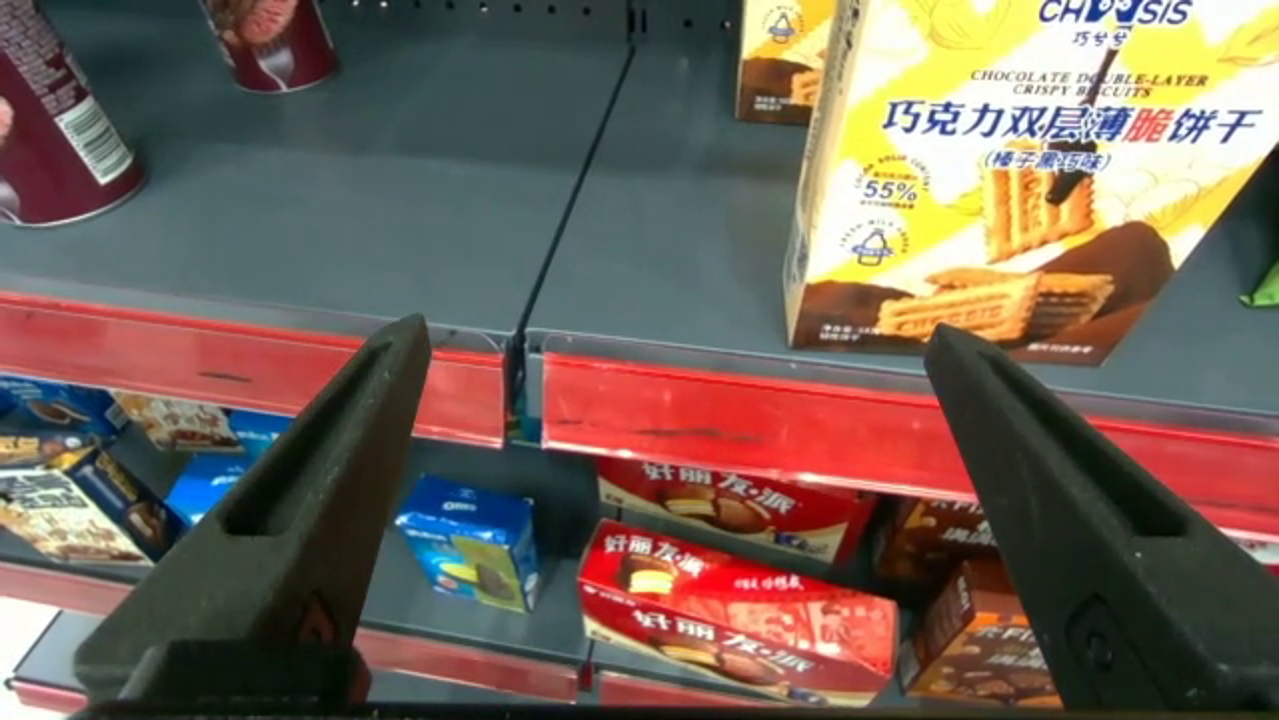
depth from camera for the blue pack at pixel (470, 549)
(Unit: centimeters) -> approx. 54.7 centimeters
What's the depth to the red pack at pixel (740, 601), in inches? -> approx. 19.8 inches
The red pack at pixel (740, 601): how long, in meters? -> approx. 0.243 meters
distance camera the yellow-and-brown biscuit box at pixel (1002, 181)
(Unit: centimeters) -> approx. 19.5 centimeters
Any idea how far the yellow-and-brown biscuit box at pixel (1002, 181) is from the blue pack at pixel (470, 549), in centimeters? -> approx. 48.0 centimeters
